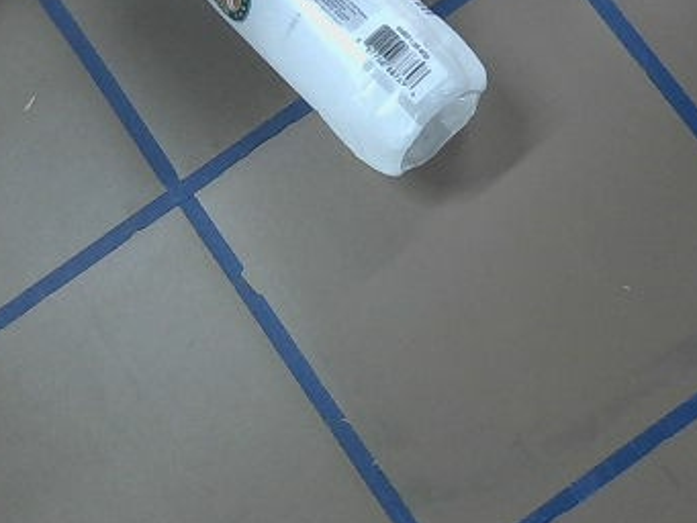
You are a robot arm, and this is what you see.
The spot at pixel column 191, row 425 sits 496 mm from the camera.
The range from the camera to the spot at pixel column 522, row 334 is 472 mm.
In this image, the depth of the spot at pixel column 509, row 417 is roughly 468 mm.
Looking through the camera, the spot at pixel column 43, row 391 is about 512 mm away.
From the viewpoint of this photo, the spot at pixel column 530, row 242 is 477 mm away.
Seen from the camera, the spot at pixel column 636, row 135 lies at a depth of 473 mm.
